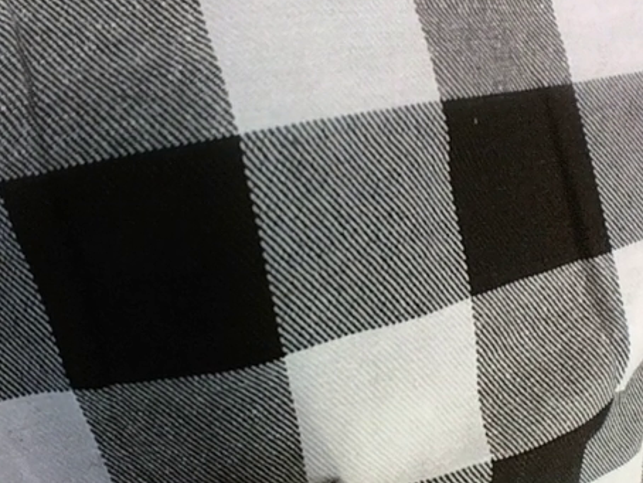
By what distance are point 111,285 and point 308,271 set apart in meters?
0.032

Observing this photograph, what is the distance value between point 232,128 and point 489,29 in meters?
0.056

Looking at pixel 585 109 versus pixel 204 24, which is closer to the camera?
pixel 204 24

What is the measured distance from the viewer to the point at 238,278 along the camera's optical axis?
7.6 cm

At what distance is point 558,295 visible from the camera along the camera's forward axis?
96 mm

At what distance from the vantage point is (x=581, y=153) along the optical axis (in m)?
0.096

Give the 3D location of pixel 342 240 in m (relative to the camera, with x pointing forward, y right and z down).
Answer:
(0.081, 0.003, 0.000)

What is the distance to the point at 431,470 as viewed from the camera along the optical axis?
3.55 inches

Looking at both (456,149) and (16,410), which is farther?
(456,149)

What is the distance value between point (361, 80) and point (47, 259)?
0.198 feet

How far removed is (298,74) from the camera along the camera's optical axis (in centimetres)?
7.6

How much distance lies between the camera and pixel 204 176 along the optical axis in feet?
0.240

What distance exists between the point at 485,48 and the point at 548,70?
17mm

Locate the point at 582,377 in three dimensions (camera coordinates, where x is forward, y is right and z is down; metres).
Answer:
(0.100, 0.063, 0.031)

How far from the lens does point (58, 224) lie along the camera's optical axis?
2.65 inches

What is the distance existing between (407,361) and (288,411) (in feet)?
0.078

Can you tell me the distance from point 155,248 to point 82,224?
0.012 meters

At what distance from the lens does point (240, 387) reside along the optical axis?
0.255 feet

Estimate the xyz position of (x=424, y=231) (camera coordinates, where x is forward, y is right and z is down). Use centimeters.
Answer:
(8.6, 1.9, -0.2)

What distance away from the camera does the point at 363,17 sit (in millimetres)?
80

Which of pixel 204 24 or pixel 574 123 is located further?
pixel 574 123
